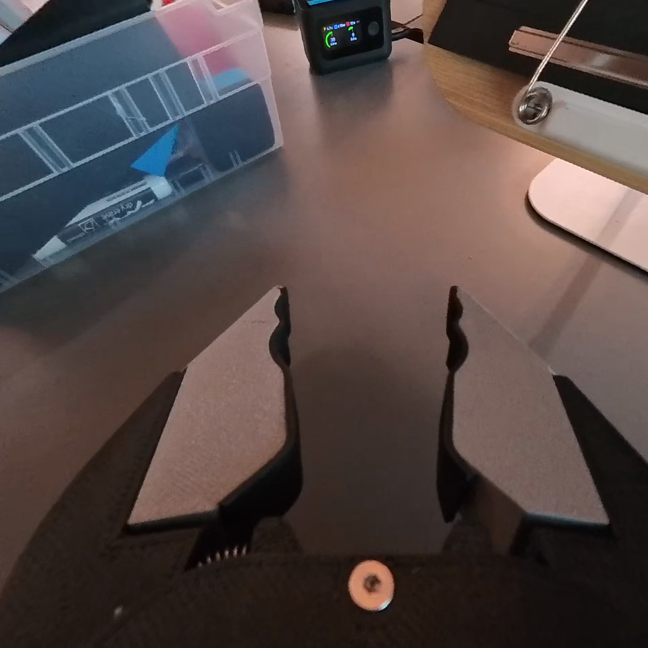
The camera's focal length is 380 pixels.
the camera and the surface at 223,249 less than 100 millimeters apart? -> no
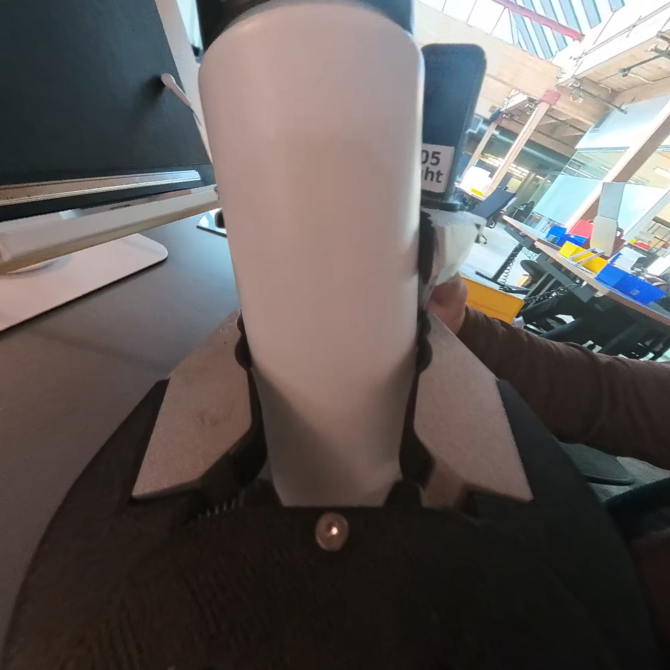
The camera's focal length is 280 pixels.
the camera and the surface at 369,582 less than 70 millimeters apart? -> yes
